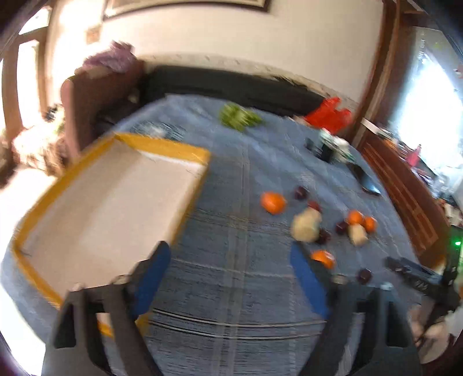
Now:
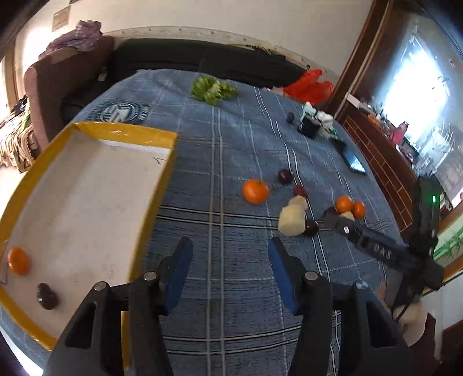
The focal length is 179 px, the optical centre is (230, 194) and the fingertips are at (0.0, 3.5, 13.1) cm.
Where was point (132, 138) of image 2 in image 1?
[169, 152]
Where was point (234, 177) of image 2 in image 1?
[257, 191]
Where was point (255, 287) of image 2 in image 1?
[270, 282]
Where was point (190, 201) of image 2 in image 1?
[217, 208]
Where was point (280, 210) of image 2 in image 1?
[296, 221]
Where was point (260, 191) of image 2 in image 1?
[279, 202]
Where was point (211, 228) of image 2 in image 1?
[235, 230]
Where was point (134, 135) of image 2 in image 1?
[171, 150]
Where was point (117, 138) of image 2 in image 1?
[156, 151]
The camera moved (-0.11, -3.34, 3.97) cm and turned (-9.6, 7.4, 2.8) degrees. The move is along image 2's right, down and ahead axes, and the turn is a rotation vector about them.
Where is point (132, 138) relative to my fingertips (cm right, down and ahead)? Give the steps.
In image 1: (169, 152)
Lens distortion: too large to triangulate
Depth ≈ 25.5 cm
Right of the camera ≈ -16.5 cm
Down from the camera ≈ -9.4 cm
From the fingertips = (right, down, depth) - fingertips = (-16.5, -9.4, 25.5) - (0.0, 3.5, 13.1) = (-16.5, -12.9, 12.4) cm
Between the fingers? no
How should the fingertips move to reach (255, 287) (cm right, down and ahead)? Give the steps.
In image 1: (270, 282)
Lens distortion: noticeable, but triangulation still works here
Without the rotation = (270, 282) rotated by (9.6, -7.4, -2.8) degrees = (248, 245)
Parallax in y = 245 - 287 = -42 px
Pixels from centre = 245 - 194 = 51 px
Depth = (focal length * move down - pixels from centre * move ahead) / parallax = (179 * (-3.34) - 51 * 3.97) / (-42) = (-597.86 - 202.47) / (-42) = -800.33 / (-42) = 19.1 cm
Right of the camera ≈ 2.9 cm
Down from the camera ≈ 11.2 cm
From the fingertips = (right, down, depth) - fingertips = (2.9, 11.2, 19.1) - (0.0, 3.5, 13.1) = (2.9, 7.7, 6.0) cm
Between the fingers? no
